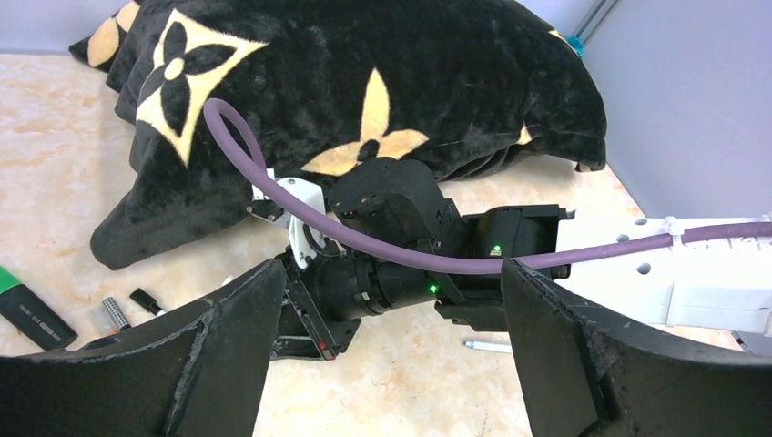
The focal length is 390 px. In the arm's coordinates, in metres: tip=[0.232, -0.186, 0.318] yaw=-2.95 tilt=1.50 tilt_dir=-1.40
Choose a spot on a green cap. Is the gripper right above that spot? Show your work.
Green cap: at (9, 281)
Going straight down, the gripper lands at: (306, 411)
Error right in the image ≈ -0.288 m
Error up in the image ≈ 0.092 m
Image right, in the arm's axes = (cos(yaw), sin(yaw)) = (cos(-2.95), sin(-2.95)) = (-0.982, -0.190)
Image up, in the arm's axes = (-sin(yaw), cos(yaw)) = (0.190, -0.982)
Move = error right × image right + error up × image up = -0.288 × (-0.982, -0.190) + 0.092 × (0.190, -0.982) = (0.300, -0.036) m
Target = tip + move = (0.232, -0.186) + (0.300, -0.036) = (0.532, -0.222) m
Length of the move = √(0.300² + (-0.036)²) = 0.302 m
Lined up (within 0.02 m)? 0.302 ≥ 0.02, so no
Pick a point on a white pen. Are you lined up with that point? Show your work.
White pen: at (475, 345)
Going straight down, the gripper lands at: (306, 411)
Error right in the image ≈ 0.194 m
Error up in the image ≈ 0.082 m
Image right, in the arm's axes = (cos(yaw), sin(yaw)) = (cos(-2.95), sin(-2.95)) = (-0.982, -0.190)
Image up, in the arm's axes = (-sin(yaw), cos(yaw)) = (0.190, -0.982)
Move = error right × image right + error up × image up = 0.194 × (-0.982, -0.190) + 0.082 × (0.190, -0.982) = (-0.175, -0.117) m
Target = tip + move = (0.232, -0.186) + (-0.175, -0.117) = (0.057, -0.303) m
Length of the move = √((-0.175)² + (-0.117)²) = 0.211 m
Lined up (within 0.02 m)? 0.211 ≥ 0.02, so no
